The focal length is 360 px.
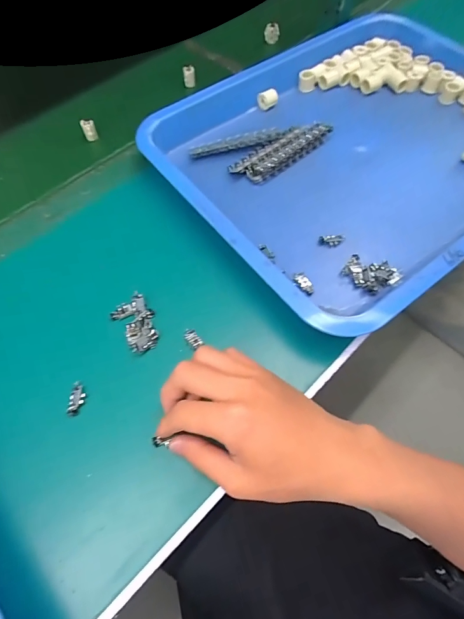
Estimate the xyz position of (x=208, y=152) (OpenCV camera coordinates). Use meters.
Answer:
(-0.027, -0.181, 0.416)

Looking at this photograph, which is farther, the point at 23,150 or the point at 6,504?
the point at 23,150

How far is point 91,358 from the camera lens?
35.0cm

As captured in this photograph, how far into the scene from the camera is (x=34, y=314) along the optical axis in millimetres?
348

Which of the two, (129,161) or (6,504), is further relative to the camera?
(129,161)

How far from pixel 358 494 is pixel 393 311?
139 mm

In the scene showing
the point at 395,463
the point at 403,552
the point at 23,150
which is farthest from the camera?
the point at 23,150

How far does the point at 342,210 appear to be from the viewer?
0.39 m

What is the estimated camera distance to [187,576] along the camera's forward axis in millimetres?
349

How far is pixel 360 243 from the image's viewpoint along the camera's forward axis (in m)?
0.37

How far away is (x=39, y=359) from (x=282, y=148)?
33.8cm

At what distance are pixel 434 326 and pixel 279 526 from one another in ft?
3.19

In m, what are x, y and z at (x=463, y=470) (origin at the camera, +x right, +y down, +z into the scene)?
(0.175, 0.121, 0.271)

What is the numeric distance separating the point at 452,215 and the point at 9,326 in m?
0.48

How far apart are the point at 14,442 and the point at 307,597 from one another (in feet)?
0.91

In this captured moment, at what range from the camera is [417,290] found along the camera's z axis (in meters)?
0.30

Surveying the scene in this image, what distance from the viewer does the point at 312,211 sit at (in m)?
0.39

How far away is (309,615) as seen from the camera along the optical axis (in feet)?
1.00

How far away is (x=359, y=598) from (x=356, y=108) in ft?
1.73

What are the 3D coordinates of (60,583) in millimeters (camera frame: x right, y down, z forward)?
(-128, 205, 269)

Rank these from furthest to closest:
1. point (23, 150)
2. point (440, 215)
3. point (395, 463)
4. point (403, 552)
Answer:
point (23, 150), point (440, 215), point (403, 552), point (395, 463)

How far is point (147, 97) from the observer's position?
19.67 inches

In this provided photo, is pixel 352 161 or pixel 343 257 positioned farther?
pixel 352 161
